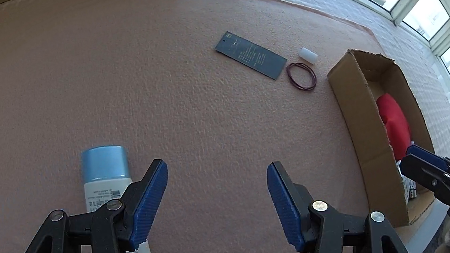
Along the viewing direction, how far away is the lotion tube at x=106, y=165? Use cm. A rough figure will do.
15
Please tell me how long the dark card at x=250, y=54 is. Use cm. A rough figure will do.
10
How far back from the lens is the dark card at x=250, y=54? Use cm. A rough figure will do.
28
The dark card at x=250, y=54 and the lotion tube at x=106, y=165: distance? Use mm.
224
